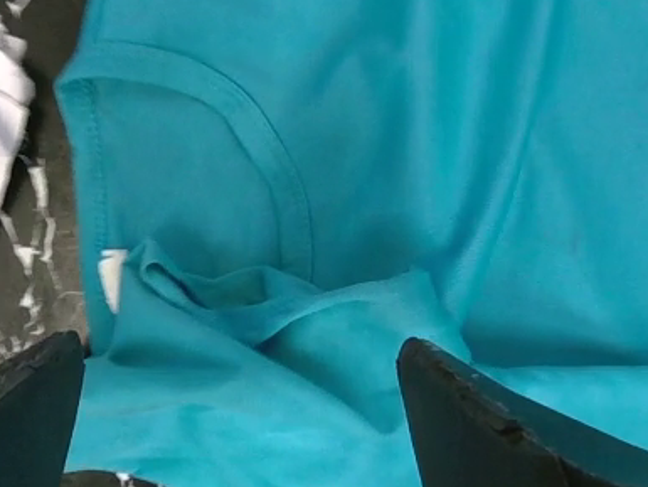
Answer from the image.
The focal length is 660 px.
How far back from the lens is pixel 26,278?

About 0.271 m.

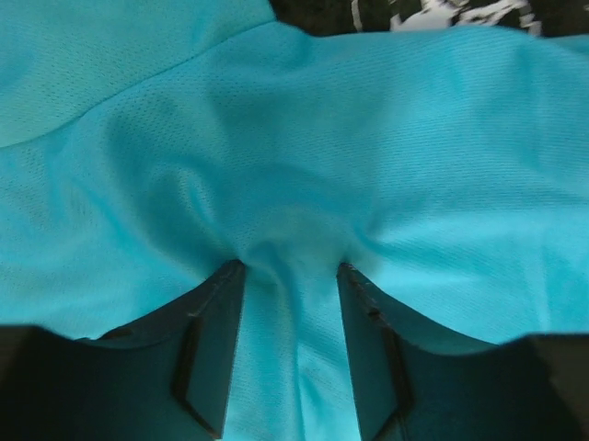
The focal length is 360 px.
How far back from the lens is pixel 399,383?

About 0.063 m.

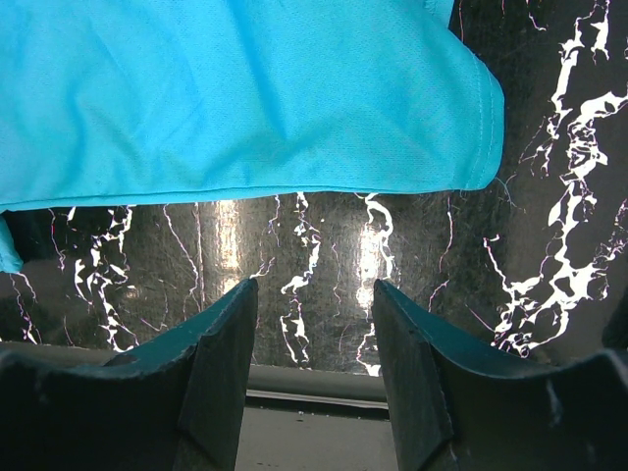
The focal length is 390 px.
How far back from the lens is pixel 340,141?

About 0.234 m.

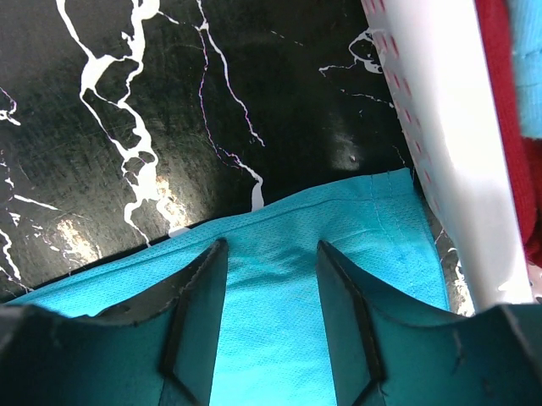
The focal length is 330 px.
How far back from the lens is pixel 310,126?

About 0.134 m.

